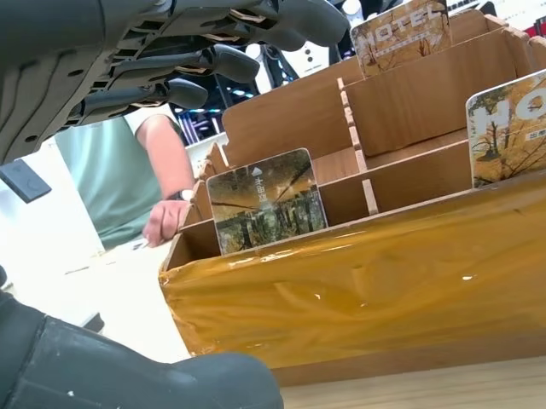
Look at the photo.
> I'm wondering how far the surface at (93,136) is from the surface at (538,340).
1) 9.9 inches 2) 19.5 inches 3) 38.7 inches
3) 38.7 inches
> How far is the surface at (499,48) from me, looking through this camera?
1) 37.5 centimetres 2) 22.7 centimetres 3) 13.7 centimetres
2) 22.7 centimetres
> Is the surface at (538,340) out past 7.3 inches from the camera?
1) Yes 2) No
2) No
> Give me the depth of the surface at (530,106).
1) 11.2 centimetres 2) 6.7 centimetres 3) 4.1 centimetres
1) 11.2 centimetres
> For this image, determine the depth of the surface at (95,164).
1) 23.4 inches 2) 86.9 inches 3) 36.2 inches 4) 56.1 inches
3) 36.2 inches
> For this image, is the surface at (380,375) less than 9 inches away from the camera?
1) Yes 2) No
1) Yes
